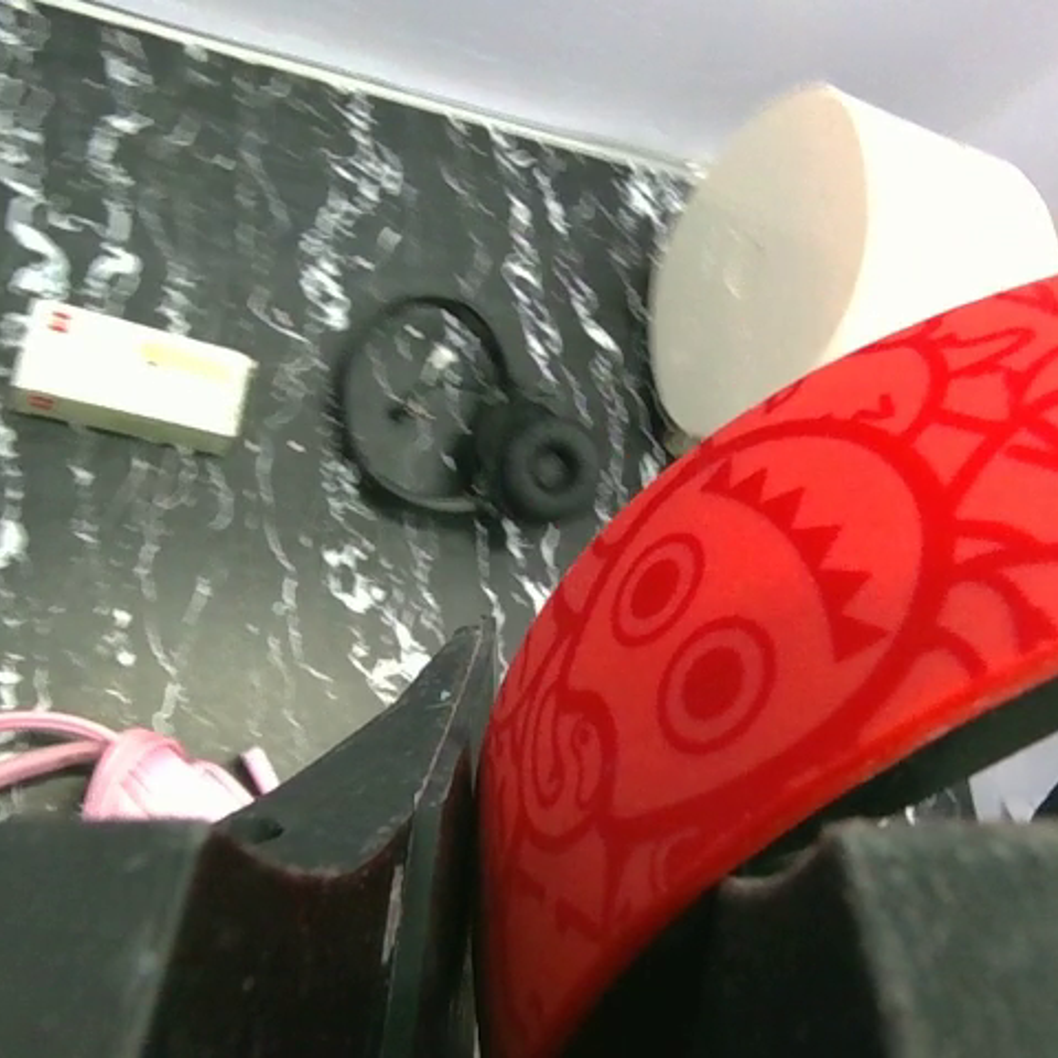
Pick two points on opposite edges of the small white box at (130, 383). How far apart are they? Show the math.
Actual size ≈ 6.0 cm
Opposite edges: (120, 431), (143, 326)
Size in the image = √((143 - 120)² + (431 - 326)²) = 107 px
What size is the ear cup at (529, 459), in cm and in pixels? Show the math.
Actual size ≈ 7.8 cm
Opposite edges: (477, 459), (600, 459)
Size in the image = 600 - 477 = 123 px
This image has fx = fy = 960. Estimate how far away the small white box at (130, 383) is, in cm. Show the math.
Depth = focal length × actual size / size in the image = 960 × 6.0 / 107 = 53.8 cm
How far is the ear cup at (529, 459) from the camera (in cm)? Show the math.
Depth = focal length × actual size / size in the image = 960 × 7.8 / 123 = 60.9 cm
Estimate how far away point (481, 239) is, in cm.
71.5
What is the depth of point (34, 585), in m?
0.495
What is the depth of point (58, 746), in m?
0.476
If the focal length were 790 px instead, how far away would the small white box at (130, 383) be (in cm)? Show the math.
Depth = focal length × actual size / size in the image = 790 × 6.0 / 107 = 44.3 cm
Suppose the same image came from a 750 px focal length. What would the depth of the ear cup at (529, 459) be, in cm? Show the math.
Depth = focal length × actual size / size in the image = 750 × 7.8 / 123 = 47.6 cm
